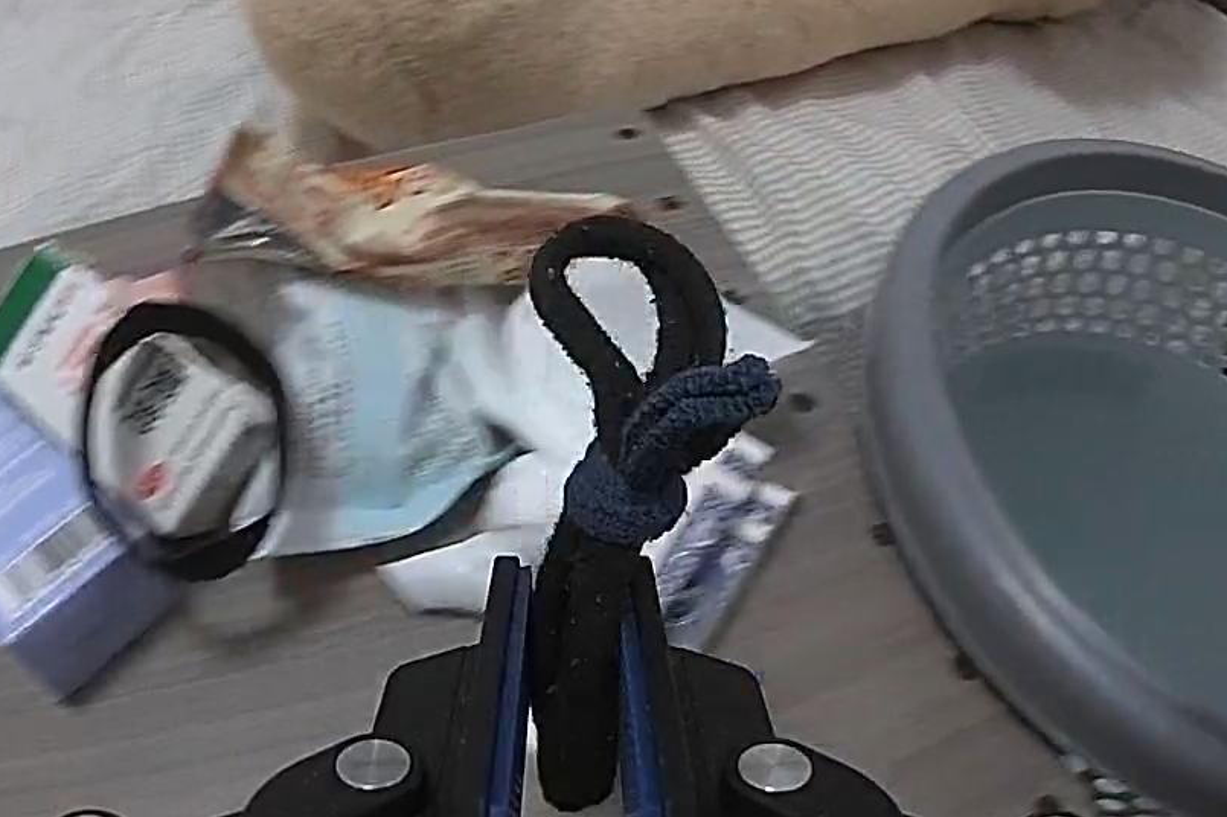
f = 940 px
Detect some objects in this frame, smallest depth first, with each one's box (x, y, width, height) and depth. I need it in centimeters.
1. black ring: [78, 302, 212, 280]; 19.6 cm
2. white tissue: [378, 451, 191, 162]; 20.9 cm
3. light blue packet: [261, 274, 248, 281]; 22.6 cm
4. white tissue: [453, 258, 355, 215]; 24.4 cm
5. orange plastic wrapper: [191, 125, 439, 163]; 24.5 cm

